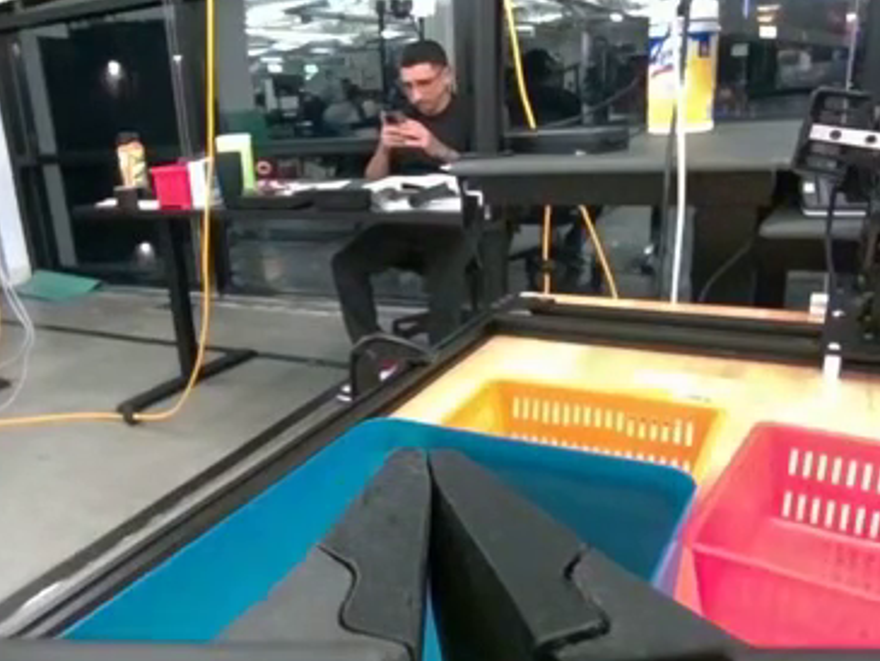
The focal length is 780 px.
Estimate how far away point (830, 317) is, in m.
0.72
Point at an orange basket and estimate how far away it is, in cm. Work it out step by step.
Location: (652, 428)
Opposite edges: (475, 393), (709, 443)
Size in the image = sqrt((709 - 475)^2 + (443 - 393)^2) = 239 px
Actual size ≈ 15.0 cm
Depth = focal length * actual size / size in the image = 780 * 15.0 / 239 = 49.0 cm
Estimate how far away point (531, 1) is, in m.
3.34
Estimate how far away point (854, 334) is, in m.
0.68
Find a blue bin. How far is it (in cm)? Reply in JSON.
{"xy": [620, 498], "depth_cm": 39.7}
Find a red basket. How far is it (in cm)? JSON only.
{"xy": [845, 536], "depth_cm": 42.5}
